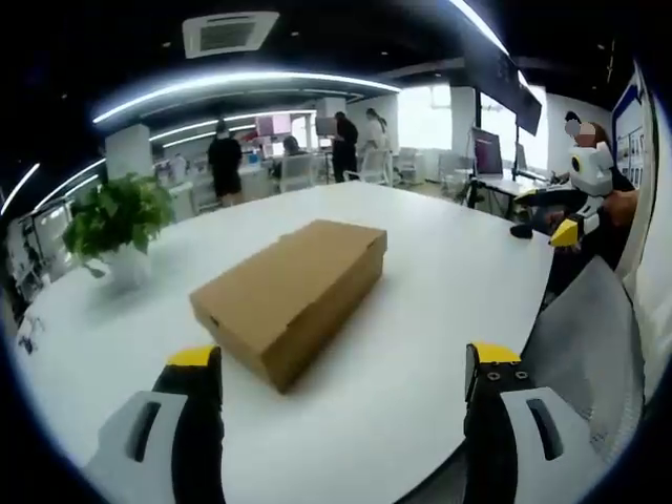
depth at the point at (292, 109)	211.3 in
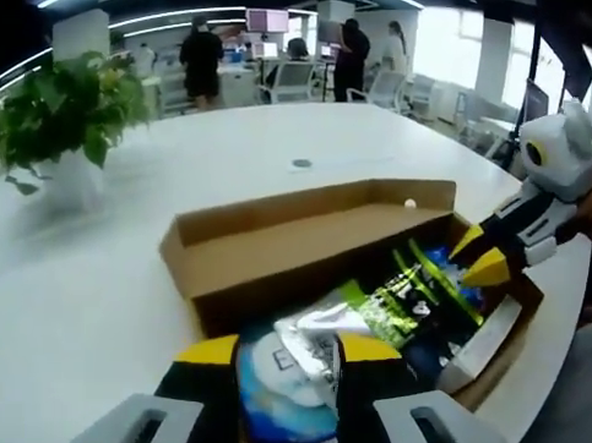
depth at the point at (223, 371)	2.9 in
